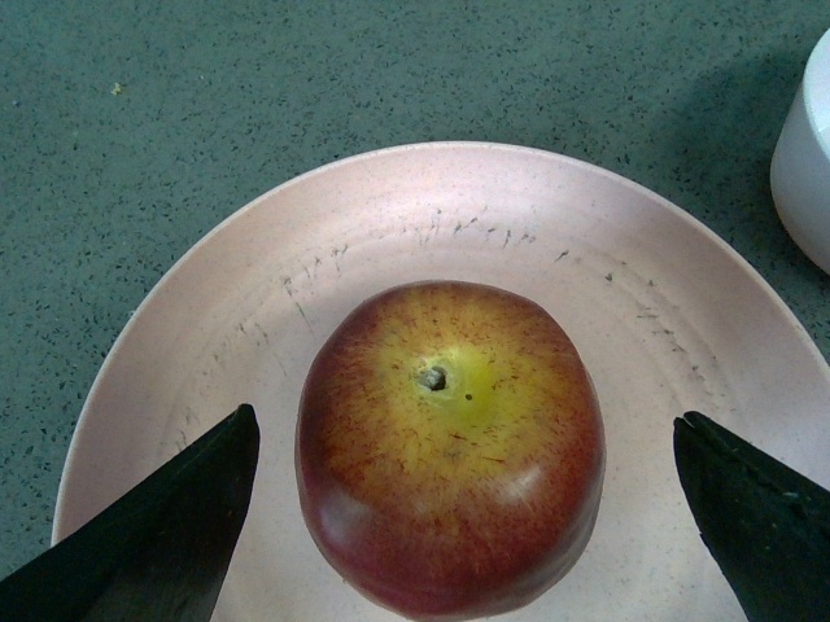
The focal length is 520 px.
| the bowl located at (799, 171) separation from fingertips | 6.0 in |
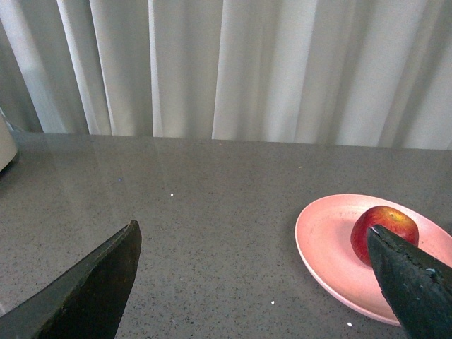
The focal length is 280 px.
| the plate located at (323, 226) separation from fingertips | 15.1 in |
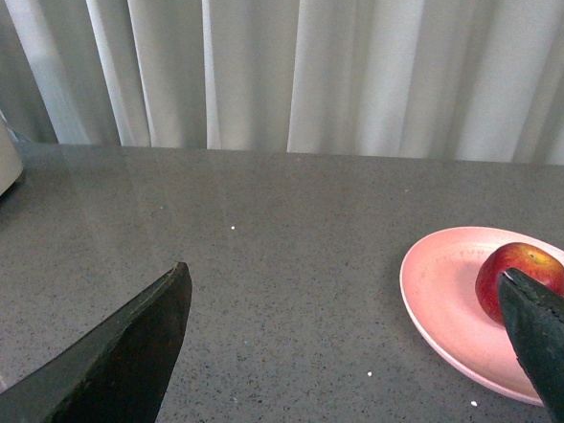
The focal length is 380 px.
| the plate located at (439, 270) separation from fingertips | 15.1 in |
